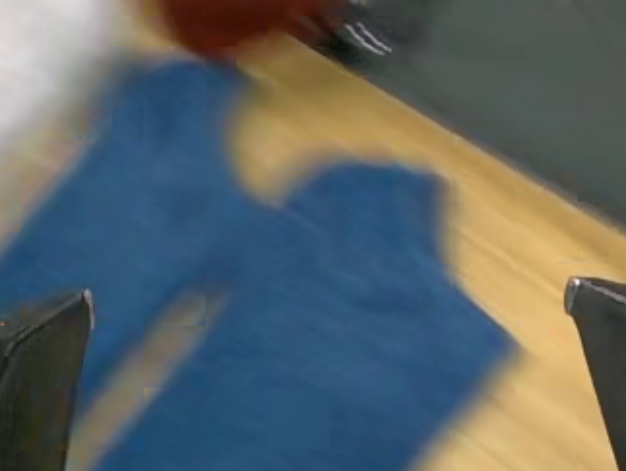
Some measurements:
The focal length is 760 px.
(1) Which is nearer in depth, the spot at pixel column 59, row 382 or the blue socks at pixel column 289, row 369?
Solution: Closer: the spot at pixel column 59, row 382
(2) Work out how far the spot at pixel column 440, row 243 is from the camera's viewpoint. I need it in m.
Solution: The camera is 0.245 meters from the spot at pixel column 440, row 243.
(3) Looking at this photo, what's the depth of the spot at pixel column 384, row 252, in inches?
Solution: 9.7 inches, roughly.
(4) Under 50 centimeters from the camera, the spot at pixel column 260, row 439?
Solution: yes
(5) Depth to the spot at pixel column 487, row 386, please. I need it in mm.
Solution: Looks like 225 millimeters.
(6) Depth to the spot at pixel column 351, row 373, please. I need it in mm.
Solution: It's roughly 235 millimeters from the lens.
